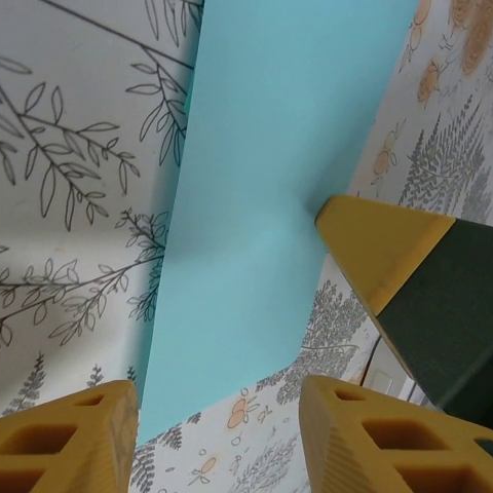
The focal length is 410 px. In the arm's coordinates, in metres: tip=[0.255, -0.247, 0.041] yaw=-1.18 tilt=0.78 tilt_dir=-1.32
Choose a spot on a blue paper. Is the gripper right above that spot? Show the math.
Blue paper: pixel (291, 76)
Spot straight below the gripper: (138, 330)
Error right in the image ≈ 0.061 m
Error up in the image ≈ 0.060 m
Image right, in the arm's axes = (cos(yaw), sin(yaw)) = (cos(-1.18), sin(-1.18)) = (0.381, -0.925)
Image up, in the arm's axes = (-sin(yaw), cos(yaw)) = (0.925, 0.381)
Move = error right × image right + error up × image up = 0.061 × (0.381, -0.925) + 0.060 × (0.925, 0.381) = (0.079, -0.034) m
New position = tip + move = (0.255, -0.247) + (0.079, -0.034) = (0.334, -0.281) m
Distance to move = √(0.079² + (-0.034)²) = 0.086 m
Lined up (within 0.02 m)? 0.086 ≥ 0.02, so no
